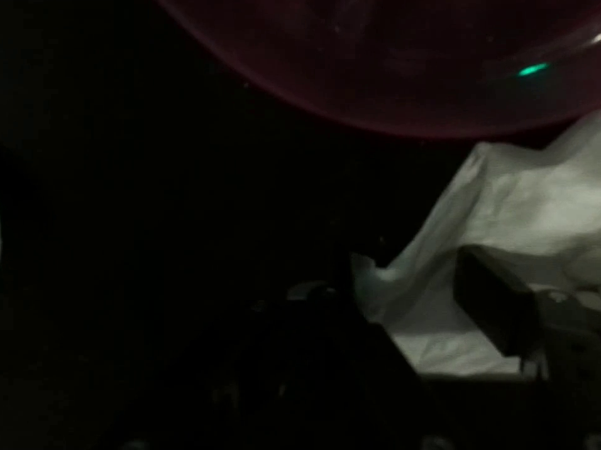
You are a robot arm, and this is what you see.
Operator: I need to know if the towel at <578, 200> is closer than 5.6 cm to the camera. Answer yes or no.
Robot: no
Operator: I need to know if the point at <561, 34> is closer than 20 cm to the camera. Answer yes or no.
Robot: yes
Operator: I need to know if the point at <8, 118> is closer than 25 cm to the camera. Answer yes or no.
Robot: yes
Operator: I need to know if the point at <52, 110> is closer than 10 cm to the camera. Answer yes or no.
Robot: no
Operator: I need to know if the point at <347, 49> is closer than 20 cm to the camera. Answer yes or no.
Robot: yes
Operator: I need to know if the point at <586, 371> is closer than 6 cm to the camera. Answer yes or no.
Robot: no
